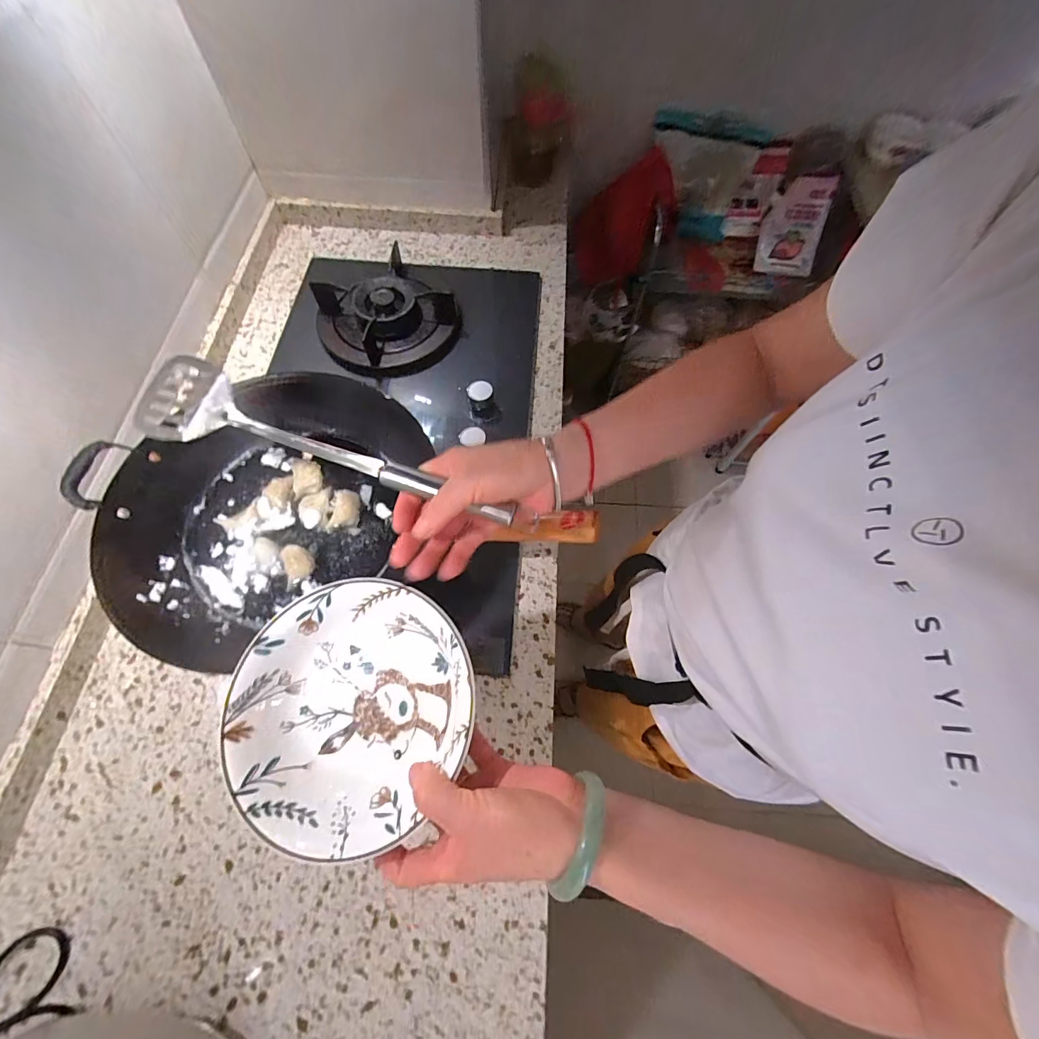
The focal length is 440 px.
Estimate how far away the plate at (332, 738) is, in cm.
31.5
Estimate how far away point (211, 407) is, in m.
0.34
